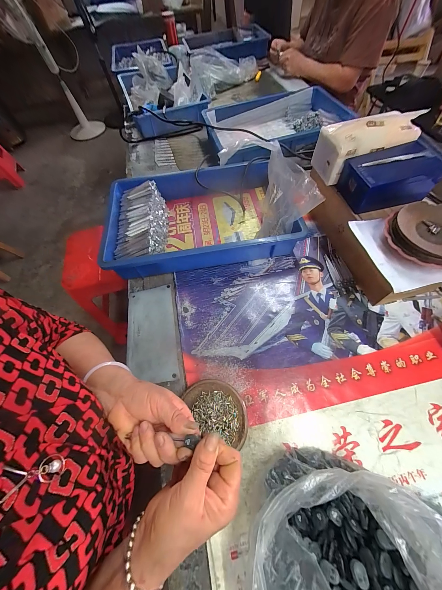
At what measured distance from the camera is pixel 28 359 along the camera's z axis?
23.1 cm

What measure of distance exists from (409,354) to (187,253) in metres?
0.45

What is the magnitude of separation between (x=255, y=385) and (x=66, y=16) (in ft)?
8.25

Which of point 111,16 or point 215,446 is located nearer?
point 215,446

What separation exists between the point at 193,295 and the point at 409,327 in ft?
1.39

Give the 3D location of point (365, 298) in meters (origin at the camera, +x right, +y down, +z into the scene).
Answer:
(0.295, 0.008, 0.428)

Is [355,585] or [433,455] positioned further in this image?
[433,455]

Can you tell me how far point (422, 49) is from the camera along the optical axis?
1.34m

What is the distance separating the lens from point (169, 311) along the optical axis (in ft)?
1.44

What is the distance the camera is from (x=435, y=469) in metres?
0.30

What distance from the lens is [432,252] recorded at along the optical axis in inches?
12.18

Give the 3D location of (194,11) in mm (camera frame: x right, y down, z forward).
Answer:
(-188, -1990, 1469)

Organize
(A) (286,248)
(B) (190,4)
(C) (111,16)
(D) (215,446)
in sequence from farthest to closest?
(B) (190,4)
(C) (111,16)
(A) (286,248)
(D) (215,446)

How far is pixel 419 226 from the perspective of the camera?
1.124ft

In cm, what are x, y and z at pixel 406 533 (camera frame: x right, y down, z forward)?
(19.8, 25.5, 22.3)

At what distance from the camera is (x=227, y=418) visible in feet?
1.09

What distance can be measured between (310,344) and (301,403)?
10.5 centimetres

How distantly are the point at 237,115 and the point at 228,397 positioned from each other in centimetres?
86.1

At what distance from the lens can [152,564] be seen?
18.2 cm

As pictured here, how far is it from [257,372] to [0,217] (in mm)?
1977

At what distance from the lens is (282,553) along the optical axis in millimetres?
245

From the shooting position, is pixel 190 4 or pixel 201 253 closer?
pixel 201 253

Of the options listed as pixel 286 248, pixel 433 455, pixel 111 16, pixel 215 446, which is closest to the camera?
pixel 215 446
